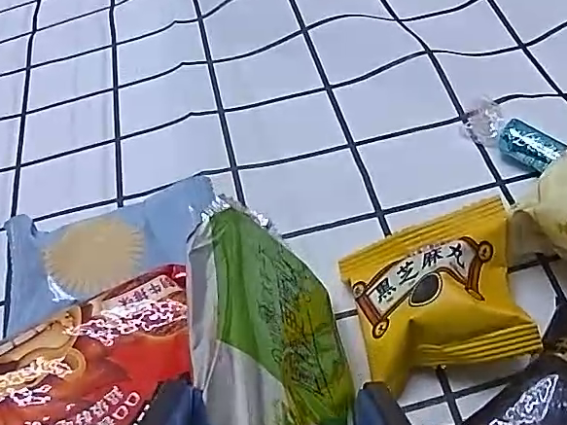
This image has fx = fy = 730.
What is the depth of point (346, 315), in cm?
23.4
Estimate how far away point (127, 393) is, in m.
0.194
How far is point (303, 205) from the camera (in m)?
0.269
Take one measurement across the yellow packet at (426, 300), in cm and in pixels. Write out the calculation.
Real span ≈ 4.7 cm
Opposite edges: (360, 320), (508, 276)
Apparent span = √((508 − 360)² + (320 − 276)²) = 154 px
